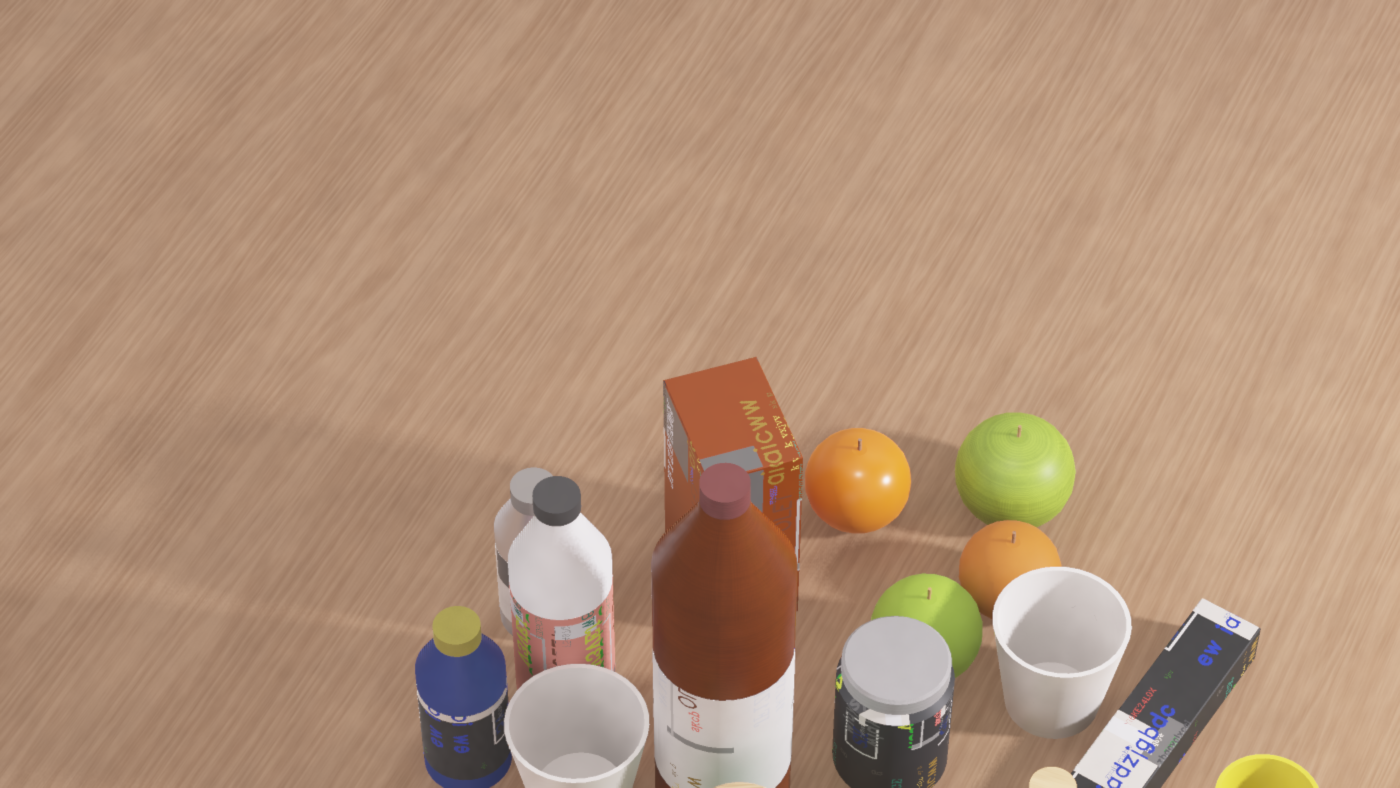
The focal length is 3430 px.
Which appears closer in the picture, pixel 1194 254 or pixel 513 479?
pixel 513 479

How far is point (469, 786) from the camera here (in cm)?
222.2

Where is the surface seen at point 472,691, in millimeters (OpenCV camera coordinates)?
(-143, 187, 2151)

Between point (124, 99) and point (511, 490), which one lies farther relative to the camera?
point (124, 99)

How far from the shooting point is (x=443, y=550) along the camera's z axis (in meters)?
2.359

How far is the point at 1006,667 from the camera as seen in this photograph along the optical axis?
2213 mm

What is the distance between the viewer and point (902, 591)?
7.394 ft

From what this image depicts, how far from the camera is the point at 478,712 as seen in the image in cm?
216.4

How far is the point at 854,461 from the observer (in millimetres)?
2324

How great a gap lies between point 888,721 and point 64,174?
832 millimetres

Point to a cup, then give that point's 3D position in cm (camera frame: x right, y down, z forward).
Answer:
(577, 728), at (-8.0, 21.7, 223.0)

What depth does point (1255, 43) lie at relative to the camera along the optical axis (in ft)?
8.817

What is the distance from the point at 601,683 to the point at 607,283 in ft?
1.368

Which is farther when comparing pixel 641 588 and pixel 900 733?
pixel 641 588

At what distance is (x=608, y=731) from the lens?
2224mm

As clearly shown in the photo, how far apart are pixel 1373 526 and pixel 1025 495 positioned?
25.3cm

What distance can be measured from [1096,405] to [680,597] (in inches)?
20.46

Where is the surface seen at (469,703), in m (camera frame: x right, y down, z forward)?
(-0.145, 0.194, 2.154)
